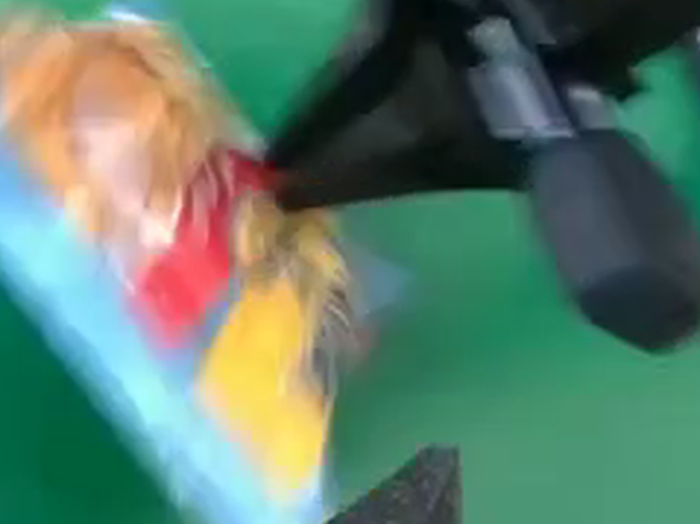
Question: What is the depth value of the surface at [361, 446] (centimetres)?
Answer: Its depth is about 29.0 centimetres.

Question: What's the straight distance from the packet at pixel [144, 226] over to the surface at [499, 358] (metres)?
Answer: Close to 0.150 metres.

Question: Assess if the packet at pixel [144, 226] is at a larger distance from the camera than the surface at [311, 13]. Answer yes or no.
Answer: No

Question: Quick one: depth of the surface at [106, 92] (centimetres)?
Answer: The surface at [106, 92] sits about 23.2 centimetres away.

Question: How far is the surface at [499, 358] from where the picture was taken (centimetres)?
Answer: 33.0 centimetres.

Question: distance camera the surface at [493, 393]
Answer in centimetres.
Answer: About 32.3 centimetres.

